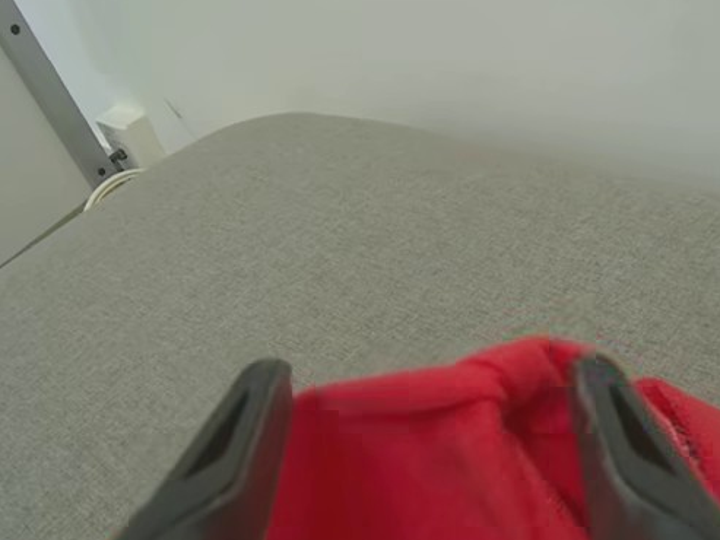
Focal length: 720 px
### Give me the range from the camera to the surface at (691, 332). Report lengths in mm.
244 mm

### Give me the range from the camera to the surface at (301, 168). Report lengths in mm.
381 mm

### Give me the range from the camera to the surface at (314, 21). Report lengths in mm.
523 mm

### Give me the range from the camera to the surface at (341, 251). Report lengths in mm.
312 mm

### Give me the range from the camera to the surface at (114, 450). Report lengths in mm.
243 mm

